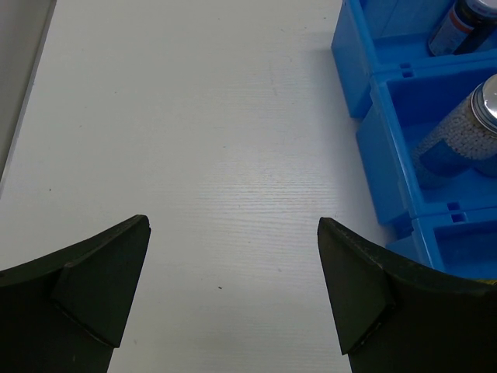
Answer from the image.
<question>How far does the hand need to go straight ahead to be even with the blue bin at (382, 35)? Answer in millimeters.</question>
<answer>385 mm</answer>
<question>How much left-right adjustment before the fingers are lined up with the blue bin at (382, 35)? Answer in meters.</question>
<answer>Right by 0.212 m</answer>
